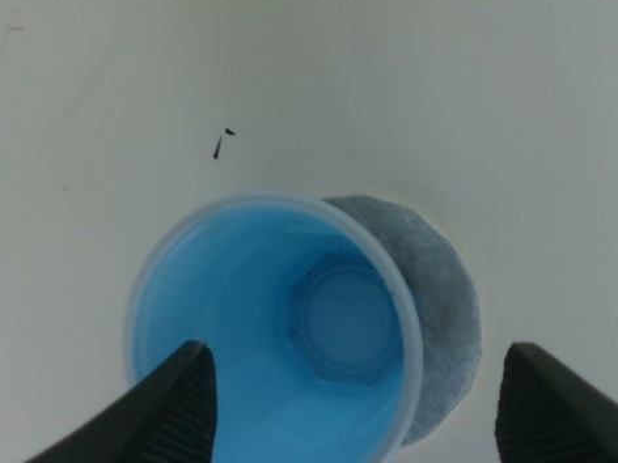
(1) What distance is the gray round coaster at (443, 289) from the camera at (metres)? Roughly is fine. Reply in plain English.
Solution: About 0.20 m.
